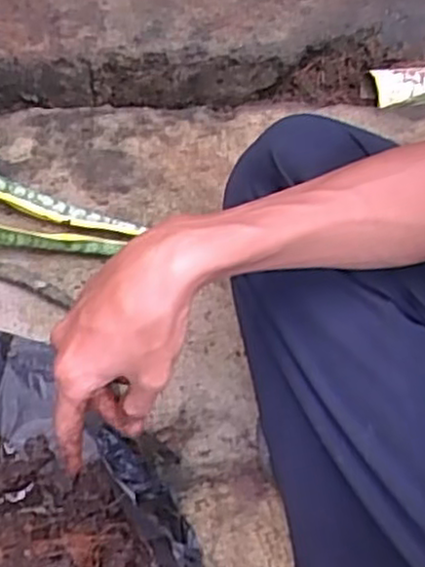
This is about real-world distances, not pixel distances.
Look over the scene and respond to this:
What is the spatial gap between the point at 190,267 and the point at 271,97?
2.199ft

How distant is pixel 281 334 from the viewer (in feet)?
1.686

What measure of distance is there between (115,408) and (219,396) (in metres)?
0.205

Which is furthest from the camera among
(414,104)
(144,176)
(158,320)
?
(414,104)

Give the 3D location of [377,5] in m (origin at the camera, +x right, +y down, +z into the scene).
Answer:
(0.240, -0.406, 1.010)

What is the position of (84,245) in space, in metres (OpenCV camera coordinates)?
(-0.126, -0.040, 0.739)

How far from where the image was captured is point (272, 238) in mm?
423

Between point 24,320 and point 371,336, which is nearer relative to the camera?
point 371,336

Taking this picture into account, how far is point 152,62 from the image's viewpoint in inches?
37.87

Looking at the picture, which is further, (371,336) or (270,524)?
(270,524)

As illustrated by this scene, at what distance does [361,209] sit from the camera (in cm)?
43.7

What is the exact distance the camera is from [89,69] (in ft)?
3.163

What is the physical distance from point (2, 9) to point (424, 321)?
0.771 meters

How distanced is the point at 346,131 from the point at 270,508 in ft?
1.038

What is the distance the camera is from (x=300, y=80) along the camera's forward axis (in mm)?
1012

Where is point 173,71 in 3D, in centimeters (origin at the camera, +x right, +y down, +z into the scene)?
(-5.3, -28.6, 96.7)

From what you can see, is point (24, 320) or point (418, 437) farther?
point (24, 320)

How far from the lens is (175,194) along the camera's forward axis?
31.66 inches

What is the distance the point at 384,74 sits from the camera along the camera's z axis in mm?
956

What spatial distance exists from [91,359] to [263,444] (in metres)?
0.211

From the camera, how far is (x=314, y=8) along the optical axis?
101.1 centimetres

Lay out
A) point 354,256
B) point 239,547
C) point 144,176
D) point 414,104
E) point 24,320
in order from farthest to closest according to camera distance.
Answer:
point 414,104
point 144,176
point 24,320
point 239,547
point 354,256
